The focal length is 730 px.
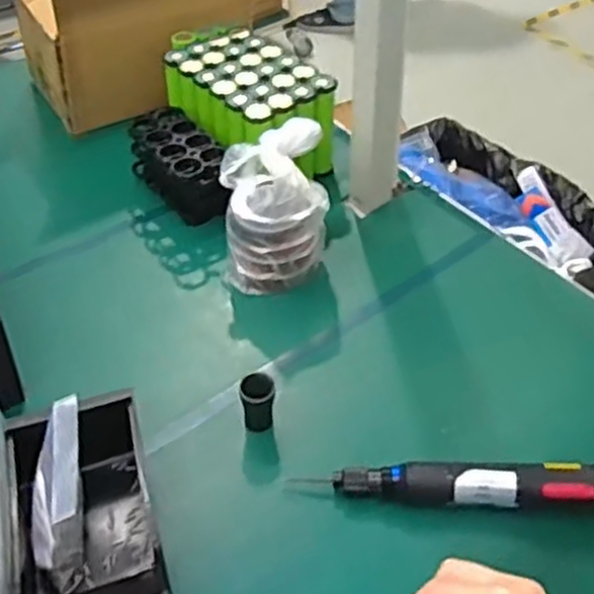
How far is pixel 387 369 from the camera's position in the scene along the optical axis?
2.525 feet

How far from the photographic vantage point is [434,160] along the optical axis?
50.25 inches

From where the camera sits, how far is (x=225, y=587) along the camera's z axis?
640 millimetres

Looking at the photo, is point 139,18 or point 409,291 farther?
point 139,18

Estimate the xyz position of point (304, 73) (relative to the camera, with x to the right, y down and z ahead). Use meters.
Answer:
(0.009, -0.293, 0.925)

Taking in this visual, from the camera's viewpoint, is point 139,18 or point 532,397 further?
point 139,18

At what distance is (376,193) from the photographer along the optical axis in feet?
3.070

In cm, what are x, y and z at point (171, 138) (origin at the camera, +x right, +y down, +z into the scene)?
(-15.6, -19.8, 89.6)

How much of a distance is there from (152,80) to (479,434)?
685 millimetres

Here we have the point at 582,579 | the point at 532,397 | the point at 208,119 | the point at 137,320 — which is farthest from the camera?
the point at 208,119

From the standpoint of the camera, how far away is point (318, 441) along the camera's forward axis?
724 mm

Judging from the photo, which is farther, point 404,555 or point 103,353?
point 103,353

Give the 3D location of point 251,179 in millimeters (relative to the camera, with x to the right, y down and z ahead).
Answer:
(-51, -133, 815)

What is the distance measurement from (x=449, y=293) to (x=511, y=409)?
0.507 ft

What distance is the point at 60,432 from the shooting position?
0.602 metres

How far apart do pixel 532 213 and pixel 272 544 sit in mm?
749

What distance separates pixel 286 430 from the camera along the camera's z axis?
736 mm

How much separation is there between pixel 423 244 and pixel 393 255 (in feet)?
0.150

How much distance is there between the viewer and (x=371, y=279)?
0.879 meters

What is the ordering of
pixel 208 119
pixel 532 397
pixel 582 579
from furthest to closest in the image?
pixel 208 119, pixel 532 397, pixel 582 579

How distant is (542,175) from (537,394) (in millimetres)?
606

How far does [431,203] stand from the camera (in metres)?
0.968

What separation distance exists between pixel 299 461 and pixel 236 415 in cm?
7.5
